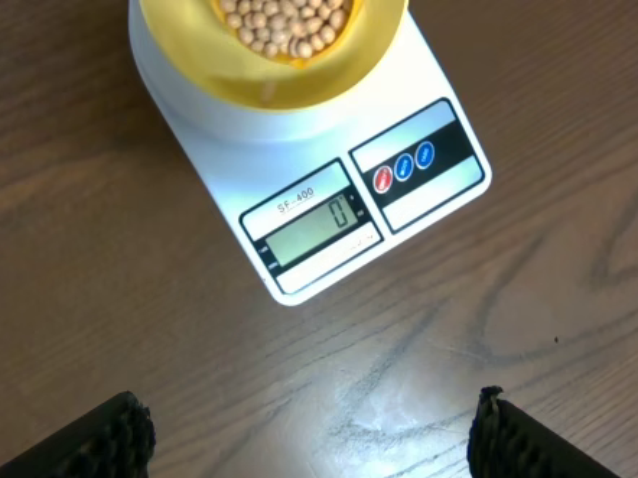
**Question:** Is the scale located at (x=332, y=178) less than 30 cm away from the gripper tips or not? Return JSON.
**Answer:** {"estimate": true}

